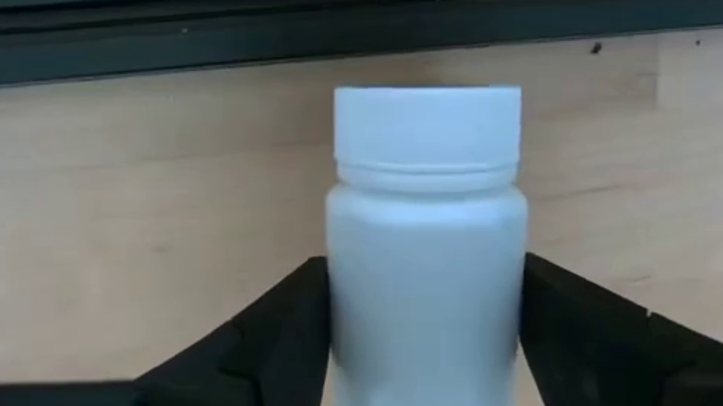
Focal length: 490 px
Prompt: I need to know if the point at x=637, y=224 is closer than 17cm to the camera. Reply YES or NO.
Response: YES

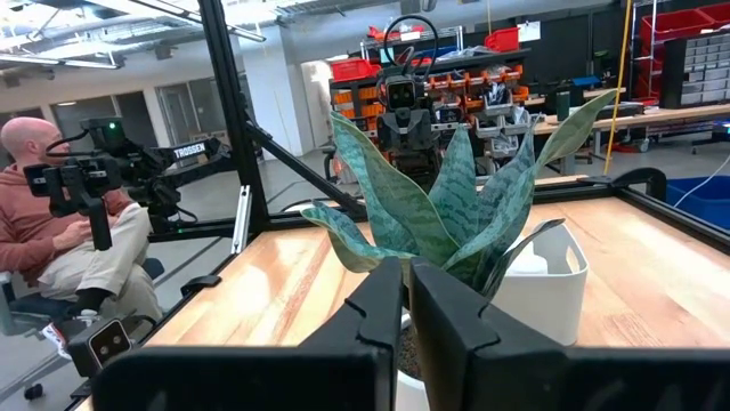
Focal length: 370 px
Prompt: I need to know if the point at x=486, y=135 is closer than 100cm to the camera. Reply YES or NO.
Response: NO

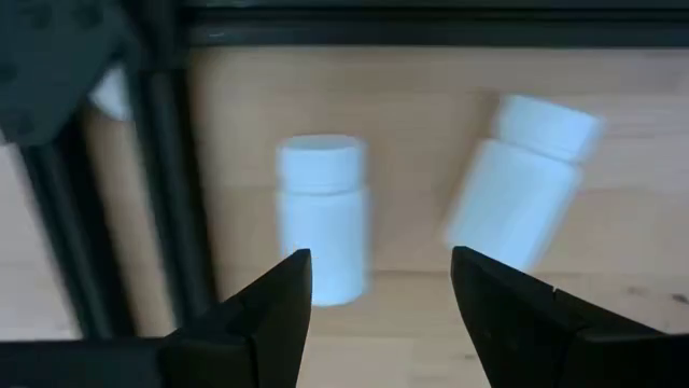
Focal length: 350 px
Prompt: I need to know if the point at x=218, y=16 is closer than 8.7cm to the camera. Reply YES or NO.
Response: NO

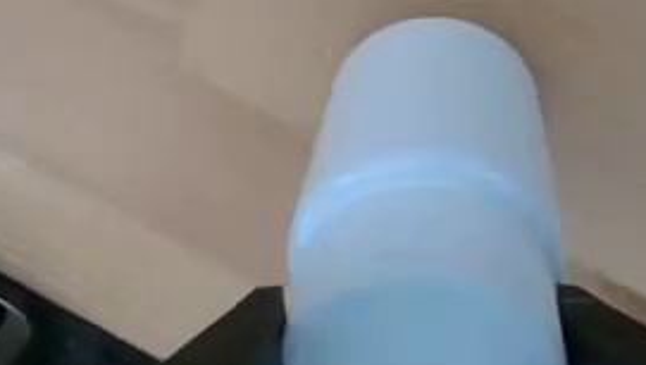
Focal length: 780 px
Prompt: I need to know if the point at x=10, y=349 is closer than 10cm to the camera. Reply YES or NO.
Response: NO

